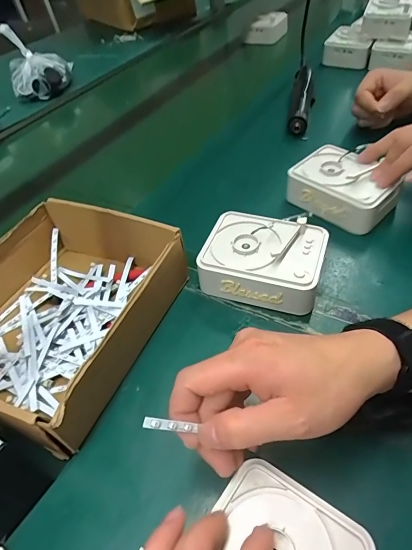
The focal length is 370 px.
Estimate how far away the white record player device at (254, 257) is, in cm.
40.5
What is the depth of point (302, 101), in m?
0.660
